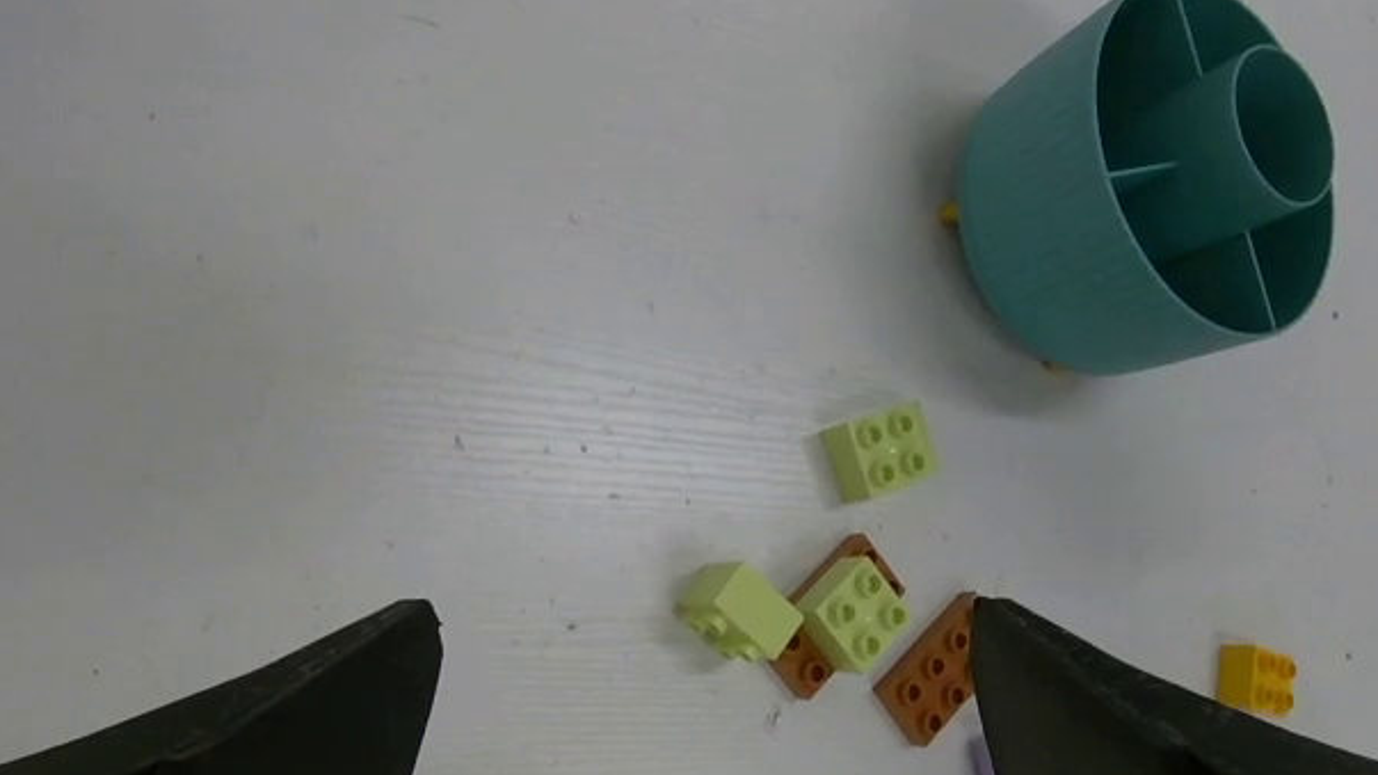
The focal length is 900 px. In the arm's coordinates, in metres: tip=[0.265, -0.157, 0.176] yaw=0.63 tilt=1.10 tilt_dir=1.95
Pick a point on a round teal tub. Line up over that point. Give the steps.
Round teal tub: at (1146, 193)
Spot straight below the gripper: (489, 639)
Offset right in the picture ≈ 0.230 m
Offset up in the picture ≈ 0.174 m
Picture right, in the arm's axes = (cos(yaw), sin(yaw)) = (cos(0.63), sin(0.63)) = (0.808, 0.589)
Picture up, in the arm's axes = (-sin(yaw), cos(yaw)) = (-0.589, 0.808)
Move = offset right · picture right + offset up · picture up = 0.230 · (0.808, 0.589) + 0.174 · (-0.589, 0.808) = (0.083, 0.276) m
Goal = tip + move = (0.265, -0.157) + (0.083, 0.276) = (0.348, 0.119) m
Distance to move = √(0.083² + 0.276²) = 0.288 m
Lined up before moving (within 0.02 m)? 0.288 ≥ 0.02, so no
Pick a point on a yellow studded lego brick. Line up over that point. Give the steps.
Yellow studded lego brick: at (1258, 677)
Spot straight below the gripper: (489, 639)
Offset right in the picture ≈ 0.381 m
Offset up in the picture ≈ -0.018 m
Picture right, in the arm's axes = (cos(yaw), sin(yaw)) = (cos(0.63), sin(0.63)) = (0.808, 0.589)
Picture up, in the arm's axes = (-sin(yaw), cos(yaw)) = (-0.589, 0.808)
Move = offset right · picture right + offset up · picture up = 0.381 · (0.808, 0.589) + (-0.018) · (-0.589, 0.808) = (0.318, 0.210) m
Goal = tip + move = (0.265, -0.157) + (0.318, 0.210) = (0.583, 0.053) m
Distance to move = √(0.318² + 0.210²) = 0.381 m
Lined up before moving (within 0.02 m)? 0.381 ≥ 0.02, so no
